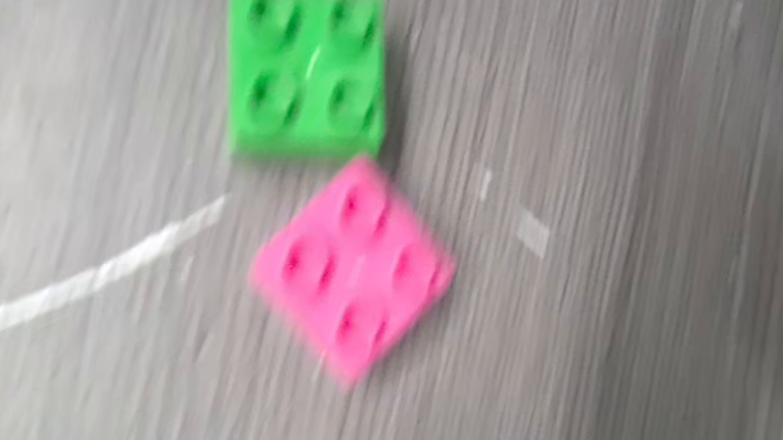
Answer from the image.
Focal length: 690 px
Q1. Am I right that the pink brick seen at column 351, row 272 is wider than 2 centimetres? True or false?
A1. true

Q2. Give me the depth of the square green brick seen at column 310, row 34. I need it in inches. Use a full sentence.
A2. The z-distance from the camera to the square green brick seen at column 310, row 34 is 5.6 inches.

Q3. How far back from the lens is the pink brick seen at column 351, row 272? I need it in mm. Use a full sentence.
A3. In camera coordinates, the pink brick seen at column 351, row 272 has a depth of 144 millimetres.

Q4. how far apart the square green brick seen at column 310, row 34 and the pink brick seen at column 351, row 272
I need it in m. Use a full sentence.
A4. The segment joining the square green brick seen at column 310, row 34 and the pink brick seen at column 351, row 272 has a length of 0.047 metres.

